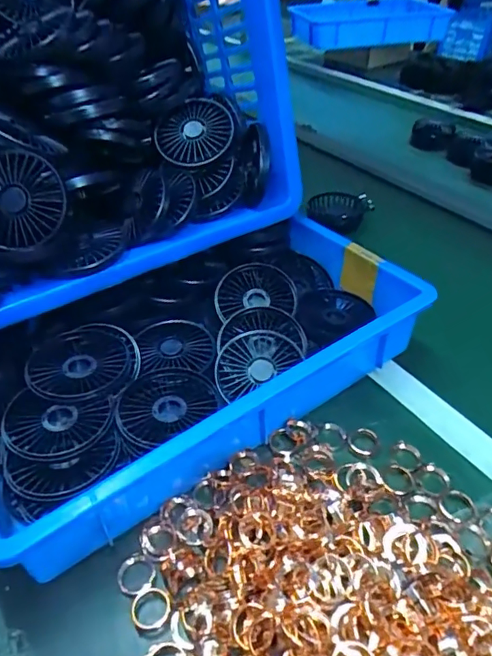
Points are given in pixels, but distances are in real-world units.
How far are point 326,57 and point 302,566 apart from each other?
1764mm

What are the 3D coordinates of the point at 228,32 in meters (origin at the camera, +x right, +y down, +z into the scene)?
(-0.020, -0.334, 0.564)

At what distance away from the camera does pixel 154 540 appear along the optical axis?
1.263ft

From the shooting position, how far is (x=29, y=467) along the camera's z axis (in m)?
0.391

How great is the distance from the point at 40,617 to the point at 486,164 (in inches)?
38.53

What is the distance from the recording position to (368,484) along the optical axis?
0.407 meters

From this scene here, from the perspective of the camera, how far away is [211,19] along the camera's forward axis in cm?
58.0

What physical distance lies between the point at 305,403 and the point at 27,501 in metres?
0.245

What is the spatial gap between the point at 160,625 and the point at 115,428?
0.149 metres

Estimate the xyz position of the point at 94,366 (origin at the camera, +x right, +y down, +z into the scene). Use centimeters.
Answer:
(-13.5, 3.4, 44.3)

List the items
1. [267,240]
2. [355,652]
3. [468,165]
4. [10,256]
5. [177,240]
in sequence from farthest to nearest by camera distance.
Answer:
[468,165] → [267,240] → [177,240] → [10,256] → [355,652]

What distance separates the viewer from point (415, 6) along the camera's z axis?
1581 millimetres

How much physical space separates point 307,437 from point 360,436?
48mm

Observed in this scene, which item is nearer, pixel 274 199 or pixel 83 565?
pixel 83 565

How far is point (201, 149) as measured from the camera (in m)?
0.555

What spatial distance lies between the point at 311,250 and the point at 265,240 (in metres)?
0.062

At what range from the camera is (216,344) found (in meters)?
0.500

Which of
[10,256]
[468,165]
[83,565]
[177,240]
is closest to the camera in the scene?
[83,565]

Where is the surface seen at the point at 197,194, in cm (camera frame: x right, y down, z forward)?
(-5.2, -14.4, 53.9)

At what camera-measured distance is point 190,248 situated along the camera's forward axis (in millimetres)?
521

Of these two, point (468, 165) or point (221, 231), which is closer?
point (221, 231)

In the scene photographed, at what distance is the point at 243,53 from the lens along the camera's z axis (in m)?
0.552

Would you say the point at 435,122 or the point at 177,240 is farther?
the point at 435,122
